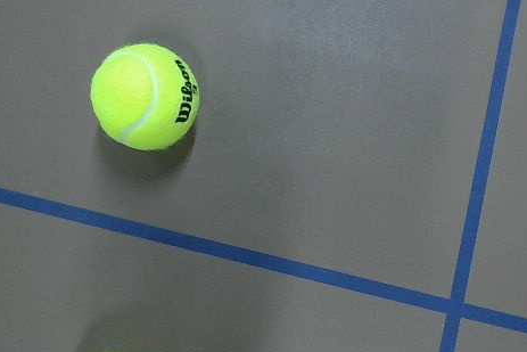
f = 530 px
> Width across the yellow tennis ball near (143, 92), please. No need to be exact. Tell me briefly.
Maybe 3 in.
